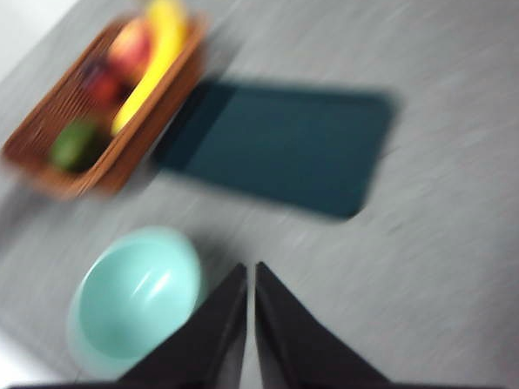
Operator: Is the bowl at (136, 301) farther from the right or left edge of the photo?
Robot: right
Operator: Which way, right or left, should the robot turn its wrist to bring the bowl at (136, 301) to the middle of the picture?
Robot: left
